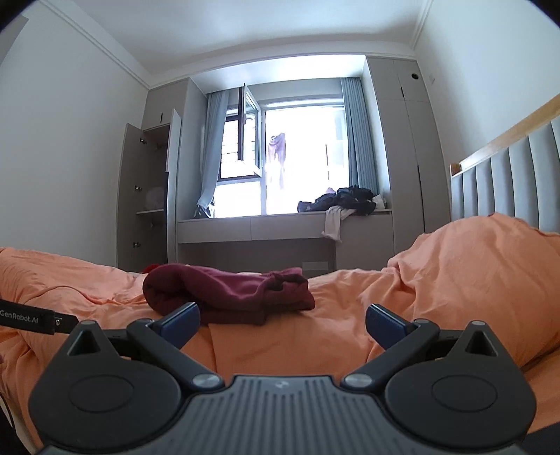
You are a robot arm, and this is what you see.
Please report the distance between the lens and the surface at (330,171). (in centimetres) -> about 280 cm
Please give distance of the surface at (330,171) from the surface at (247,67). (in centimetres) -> about 152 cm
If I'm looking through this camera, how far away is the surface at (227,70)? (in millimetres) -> about 2331 mm
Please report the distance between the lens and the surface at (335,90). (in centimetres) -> about 265 cm
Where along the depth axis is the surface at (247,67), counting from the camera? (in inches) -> about 91 in
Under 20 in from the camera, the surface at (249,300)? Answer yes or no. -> yes
